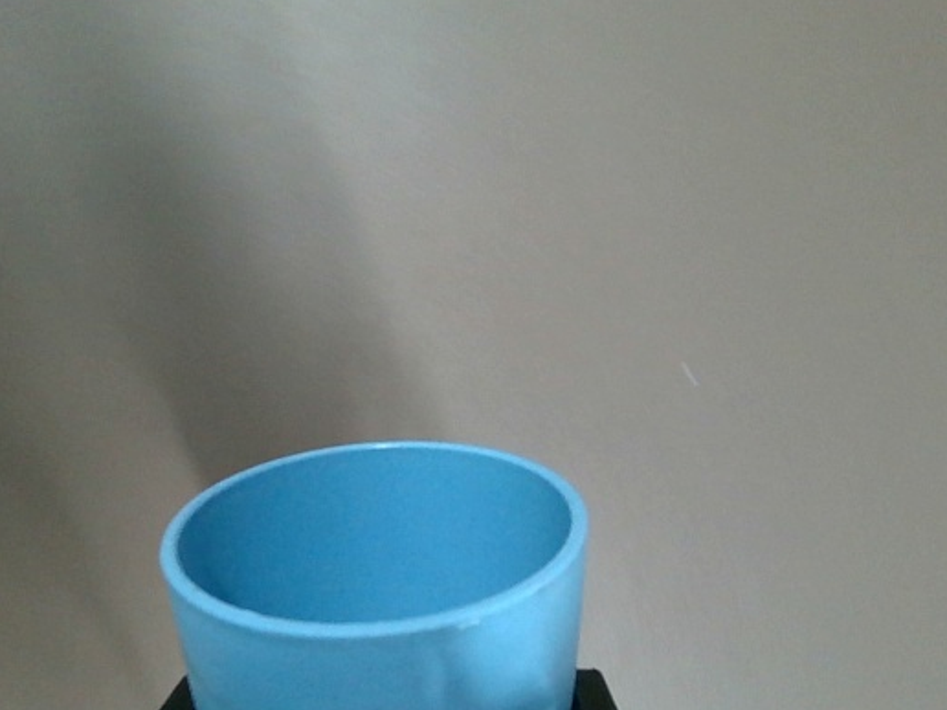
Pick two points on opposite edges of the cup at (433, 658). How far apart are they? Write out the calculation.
Physical size ≈ 7.0 cm
Opposite edges: (186, 658), (575, 658)
Size in the image = 575 − 186 = 389 px
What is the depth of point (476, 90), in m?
0.269
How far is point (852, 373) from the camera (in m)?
0.295
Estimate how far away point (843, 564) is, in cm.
29.9
